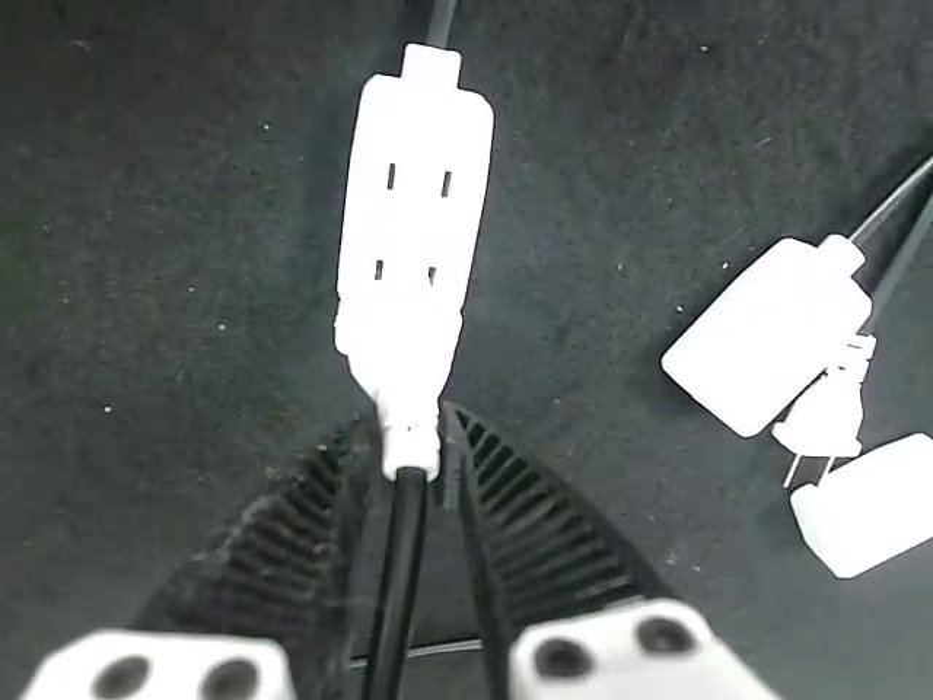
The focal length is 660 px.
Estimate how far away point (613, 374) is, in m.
0.194
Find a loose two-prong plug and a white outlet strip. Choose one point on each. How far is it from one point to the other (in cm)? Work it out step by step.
Loose two-prong plug: pixel (824, 422), depth ≈ 20.0 cm
White outlet strip: pixel (416, 219), depth ≈ 14.1 cm
Gap in the image plane ≈ 12.9 cm
Depth gap = 20.0 - 14.1 = 5.9 cm
Straight-line distance = √(gap in the image plane² + depth gap²) = √(12.9² + 5.9²) = 14.2 cm
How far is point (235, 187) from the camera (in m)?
0.154
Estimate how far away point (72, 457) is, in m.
0.179
